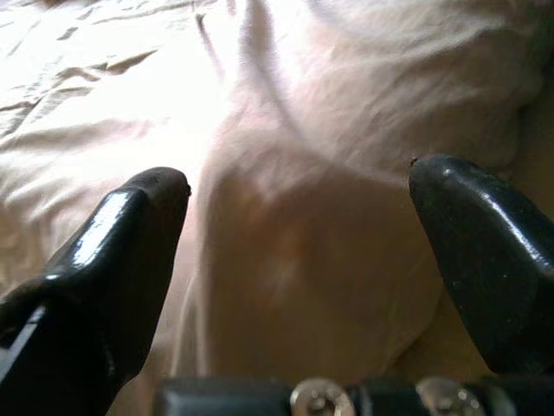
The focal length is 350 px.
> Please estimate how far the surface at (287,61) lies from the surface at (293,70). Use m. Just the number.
0.017
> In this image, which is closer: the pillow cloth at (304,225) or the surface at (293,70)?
pillow cloth at (304,225)
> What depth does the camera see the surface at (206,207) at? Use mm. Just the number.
126
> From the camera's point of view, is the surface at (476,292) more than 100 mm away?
No
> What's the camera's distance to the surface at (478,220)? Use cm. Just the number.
6.9
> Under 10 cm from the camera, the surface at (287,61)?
No
